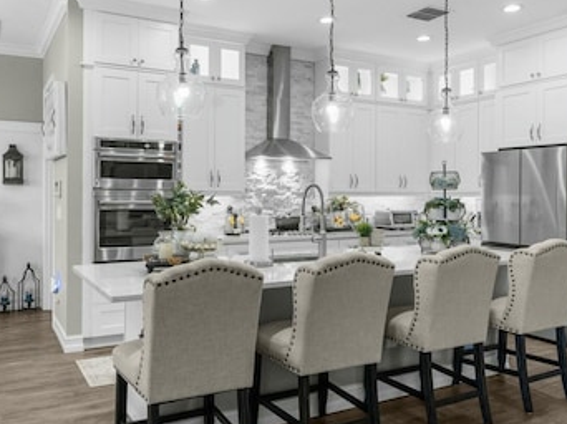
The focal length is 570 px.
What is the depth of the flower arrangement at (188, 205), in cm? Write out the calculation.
Edges: (162, 225), (214, 195)
Real size ≈ 32.1 cm
Size in the image = √((214 − 162)² + (225 − 195)²) = 60 px
Distance from the camera = focal length × real size / size in the image = 570 × 32.1 / 60 = 304.9 cm
